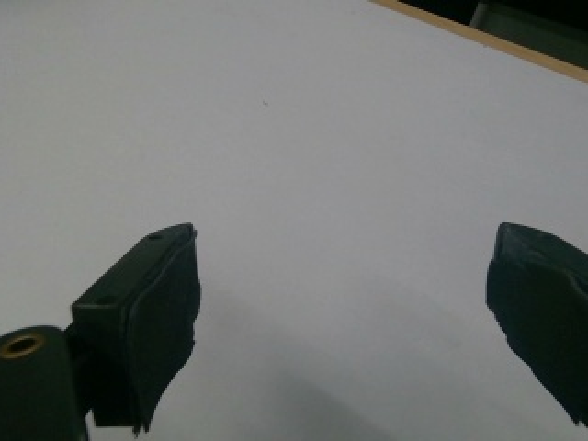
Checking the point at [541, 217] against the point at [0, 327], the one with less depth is the point at [0, 327].
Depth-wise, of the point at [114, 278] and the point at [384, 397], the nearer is the point at [114, 278].
